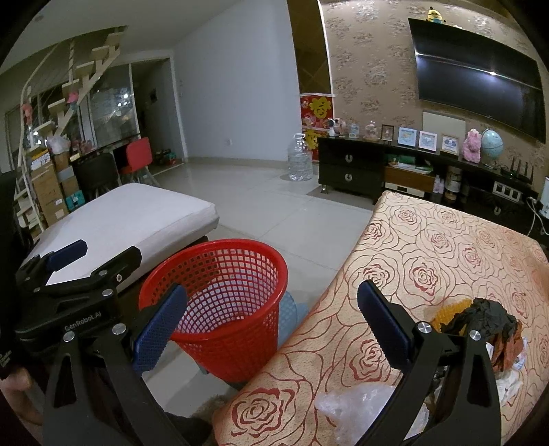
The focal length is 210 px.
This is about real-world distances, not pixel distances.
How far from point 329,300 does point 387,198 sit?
0.420 m

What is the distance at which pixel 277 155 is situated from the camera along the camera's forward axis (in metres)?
2.289

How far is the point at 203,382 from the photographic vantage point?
19.47 inches

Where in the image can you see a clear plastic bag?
[357, 408]

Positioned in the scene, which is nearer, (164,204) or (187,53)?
(164,204)

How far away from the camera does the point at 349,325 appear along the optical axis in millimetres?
251

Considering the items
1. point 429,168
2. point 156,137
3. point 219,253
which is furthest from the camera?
point 156,137

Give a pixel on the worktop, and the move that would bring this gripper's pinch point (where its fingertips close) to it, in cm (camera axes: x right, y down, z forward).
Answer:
(446,247), offset (37.7, 0.9, 21.7)

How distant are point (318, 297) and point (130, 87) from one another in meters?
3.824

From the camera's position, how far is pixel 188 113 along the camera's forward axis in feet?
9.503

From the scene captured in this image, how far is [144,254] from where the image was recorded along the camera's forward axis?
45.0 cm

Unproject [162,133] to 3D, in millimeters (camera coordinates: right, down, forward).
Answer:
(-2245, -1885, 3610)

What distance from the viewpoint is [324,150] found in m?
1.420

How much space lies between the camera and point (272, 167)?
2.371 m

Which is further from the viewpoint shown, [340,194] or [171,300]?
[340,194]

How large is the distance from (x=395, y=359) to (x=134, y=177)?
2.866 meters

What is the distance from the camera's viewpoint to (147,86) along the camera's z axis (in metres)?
3.237

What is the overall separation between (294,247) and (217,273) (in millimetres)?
742

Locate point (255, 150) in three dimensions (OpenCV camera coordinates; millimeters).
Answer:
(-204, -916, 2454)
